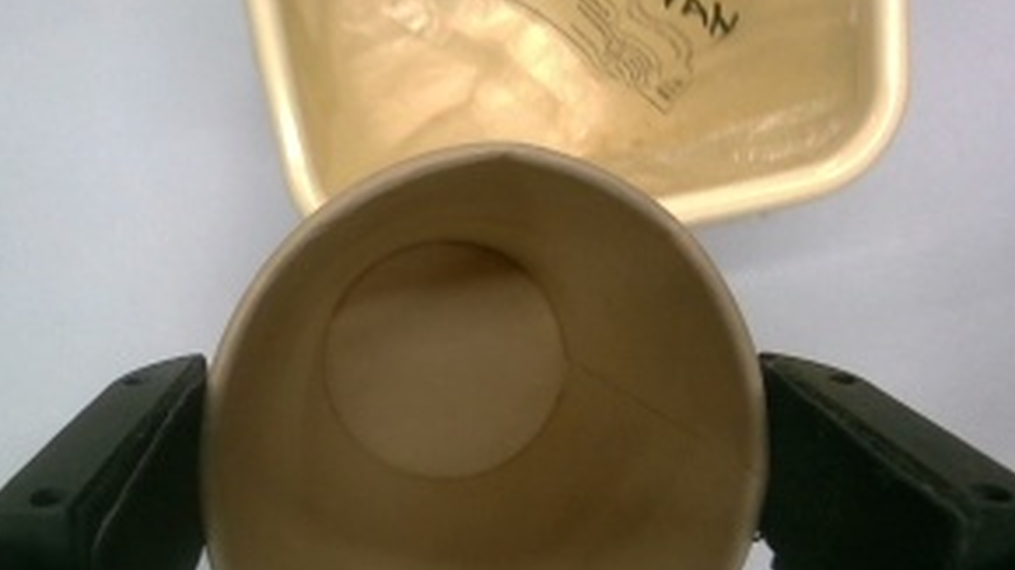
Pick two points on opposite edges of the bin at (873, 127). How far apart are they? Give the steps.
True span ≈ 16.1 cm
Opposite edges: (264, 78), (904, 78)
Apparent span = 904 − 264 = 640 px
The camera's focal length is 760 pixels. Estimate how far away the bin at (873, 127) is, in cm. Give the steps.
Depth = focal length × true span / apparent span = 760 × 16.1 / 640 = 19.1 cm
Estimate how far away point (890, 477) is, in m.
0.073
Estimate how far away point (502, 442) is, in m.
0.170
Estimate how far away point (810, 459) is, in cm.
8.5
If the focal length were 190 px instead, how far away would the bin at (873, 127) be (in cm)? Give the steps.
Depth = focal length × true span / apparent span = 190 × 16.1 / 640 = 4.8 cm
